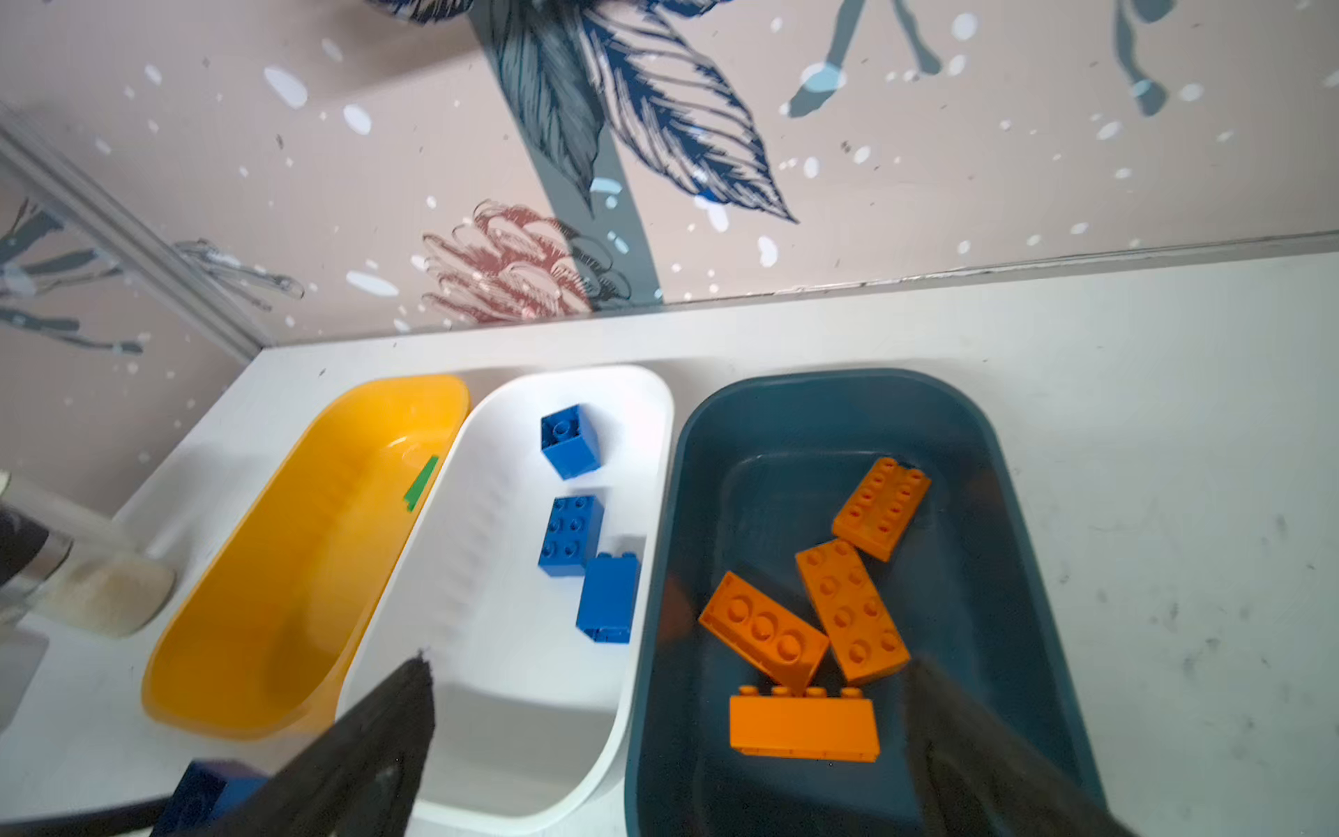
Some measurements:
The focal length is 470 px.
Prompt: State which way the orange brick located at (872,521) must move sideways for it to be horizontally centred in the photo.
Response: left

Prompt: Given a maximum jaw aperture of 2 inches, is the orange lego located at (755,626) too wide to be grasped between the jaws? (Y/N)
Response: N

Prompt: In camera-relative terms, what left/right, up/down and forward/back movement carries the orange lego located at (755,626) to the position of the orange brick located at (872,521)? In inches, please.
Response: 2.6 inches right, 2.1 inches up, 0.1 inches forward

